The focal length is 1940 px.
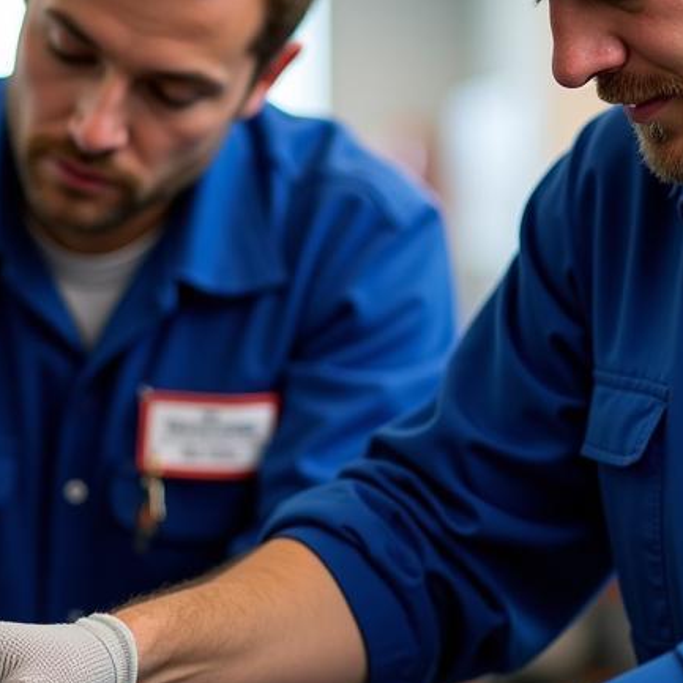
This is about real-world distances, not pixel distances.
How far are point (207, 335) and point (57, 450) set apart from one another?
19 centimetres

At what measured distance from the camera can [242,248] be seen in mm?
1981

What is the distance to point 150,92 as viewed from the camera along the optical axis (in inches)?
71.7

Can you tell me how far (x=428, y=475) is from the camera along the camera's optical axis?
1506 millimetres

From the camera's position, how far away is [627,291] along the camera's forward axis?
1401mm

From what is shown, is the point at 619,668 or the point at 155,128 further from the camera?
the point at 619,668

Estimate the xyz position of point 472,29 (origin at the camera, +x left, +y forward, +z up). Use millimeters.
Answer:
(-670, 9939, 1598)

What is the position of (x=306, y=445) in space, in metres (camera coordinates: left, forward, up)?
(0.03, 1.87, -0.10)

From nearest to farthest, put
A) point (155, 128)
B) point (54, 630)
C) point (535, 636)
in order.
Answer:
1. point (54, 630)
2. point (535, 636)
3. point (155, 128)

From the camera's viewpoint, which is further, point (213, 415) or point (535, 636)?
point (213, 415)

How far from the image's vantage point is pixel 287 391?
1.95m

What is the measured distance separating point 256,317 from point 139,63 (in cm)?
32

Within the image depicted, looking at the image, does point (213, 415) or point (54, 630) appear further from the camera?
point (213, 415)

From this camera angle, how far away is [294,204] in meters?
2.03

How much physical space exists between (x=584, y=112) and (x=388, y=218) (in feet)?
15.4

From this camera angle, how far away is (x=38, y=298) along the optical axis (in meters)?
1.94

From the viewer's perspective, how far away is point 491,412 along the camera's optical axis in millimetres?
1501

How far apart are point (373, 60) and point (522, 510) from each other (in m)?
8.65

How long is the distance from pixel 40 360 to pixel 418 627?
638mm

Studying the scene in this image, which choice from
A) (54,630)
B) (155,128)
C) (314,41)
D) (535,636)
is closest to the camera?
(54,630)

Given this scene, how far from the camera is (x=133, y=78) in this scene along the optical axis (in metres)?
1.79

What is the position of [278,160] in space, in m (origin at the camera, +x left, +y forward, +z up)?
(0.07, 2.06, 0.19)

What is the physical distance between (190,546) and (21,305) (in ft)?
0.97
